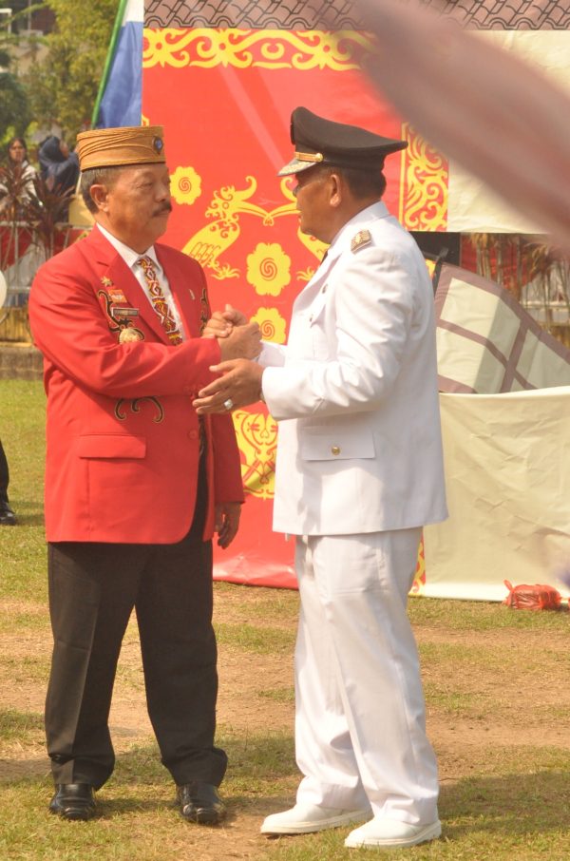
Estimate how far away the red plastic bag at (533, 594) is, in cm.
1180.5
